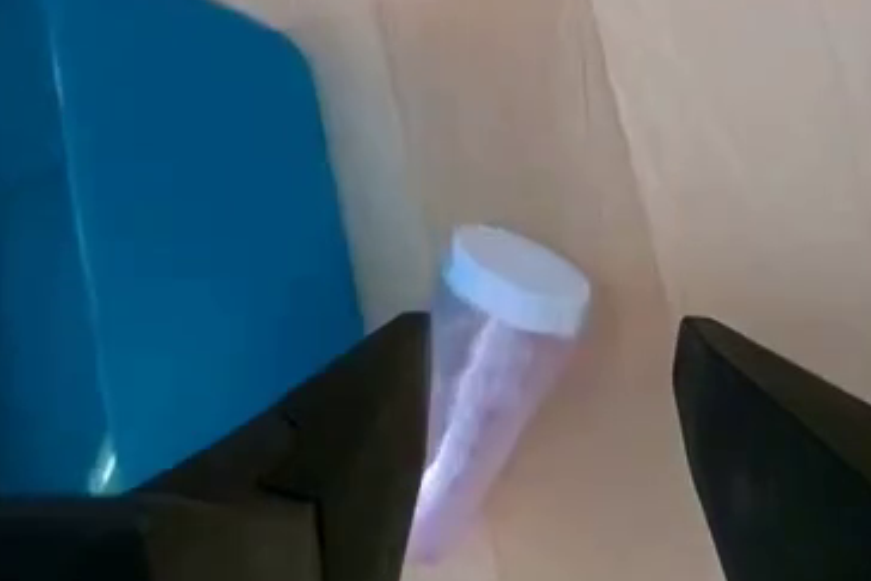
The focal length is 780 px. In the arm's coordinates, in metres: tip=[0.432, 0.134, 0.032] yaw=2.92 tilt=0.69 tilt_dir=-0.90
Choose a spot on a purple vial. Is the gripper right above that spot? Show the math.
Purple vial: at (484, 388)
Going straight down, the gripper lands at: (644, 336)
Gap right in the image ≈ -0.021 m
Gap up in the image ≈ -0.009 m
Image right, in the arm's axes = (cos(yaw), sin(yaw)) = (cos(2.92), sin(2.92)) = (-0.976, 0.220)
Image up, in the arm's axes = (-sin(yaw), cos(yaw)) = (-0.220, -0.976)
Move = gap right × image right + gap up × image up = -0.021 × (-0.976, 0.220) + (-0.009) × (-0.220, -0.976) = (0.022, 0.004) m
New position = tip + move = (0.432, 0.134) + (0.022, 0.004) = (0.454, 0.138) m
Length of the move = √(0.022² + 0.004²) = 0.022 m
Lined up (within 0.02 m)? 0.022 ≥ 0.02, so no
